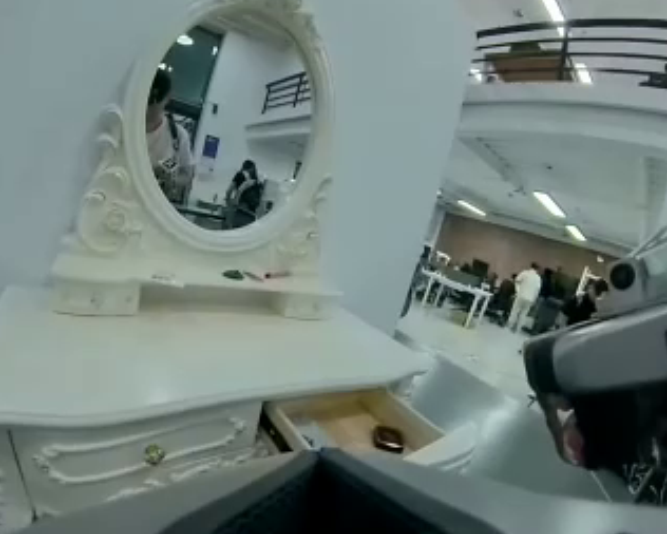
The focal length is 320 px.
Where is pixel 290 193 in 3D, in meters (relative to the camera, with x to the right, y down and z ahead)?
(-0.124, -0.216, 0.915)

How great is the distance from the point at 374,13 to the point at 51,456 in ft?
4.316

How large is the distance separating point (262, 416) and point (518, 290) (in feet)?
18.184

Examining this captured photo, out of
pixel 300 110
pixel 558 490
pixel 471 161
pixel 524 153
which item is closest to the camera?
pixel 300 110

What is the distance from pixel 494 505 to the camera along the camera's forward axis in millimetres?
62

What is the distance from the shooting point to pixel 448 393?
2.519m

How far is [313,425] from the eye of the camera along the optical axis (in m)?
0.637

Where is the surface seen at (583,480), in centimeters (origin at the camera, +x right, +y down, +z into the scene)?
(165.5, 133.8, 152.5)

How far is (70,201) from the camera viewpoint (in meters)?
0.580

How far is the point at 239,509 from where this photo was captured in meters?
0.063

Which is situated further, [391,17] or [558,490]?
[558,490]

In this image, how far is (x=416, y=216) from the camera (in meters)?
1.299

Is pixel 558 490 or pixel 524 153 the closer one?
pixel 558 490

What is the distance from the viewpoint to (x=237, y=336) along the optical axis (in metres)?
0.665

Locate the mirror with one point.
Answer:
[231,123]

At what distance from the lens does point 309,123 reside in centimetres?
90.1

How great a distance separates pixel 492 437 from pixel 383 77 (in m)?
2.238

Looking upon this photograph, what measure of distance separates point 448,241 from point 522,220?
129.1 centimetres
